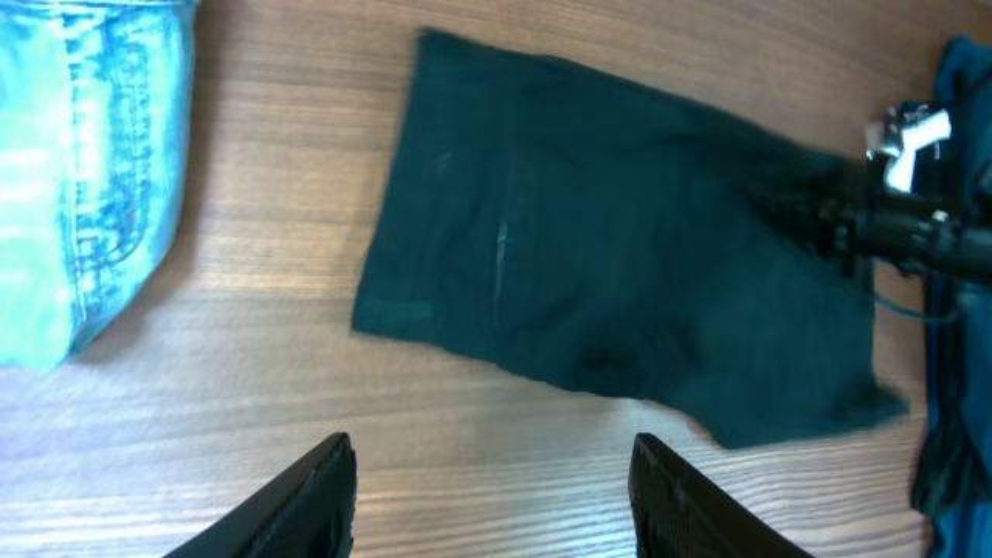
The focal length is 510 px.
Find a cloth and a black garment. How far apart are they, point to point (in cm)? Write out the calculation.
Cloth: pixel (95, 55), depth: about 26.0 cm
Black garment: pixel (580, 261), depth: about 40.9 cm
Difference in the image plane: about 29.6 cm
Depth difference = 40.9 - 26.0 = 14.9 cm
Distance = sqrt(difference in the image plane^2 + depth difference^2) = sqrt(29.6^2 + 14.9^2) = 33.1 cm
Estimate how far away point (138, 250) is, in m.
0.27
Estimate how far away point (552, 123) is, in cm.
40.2
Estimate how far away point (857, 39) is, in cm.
53.8
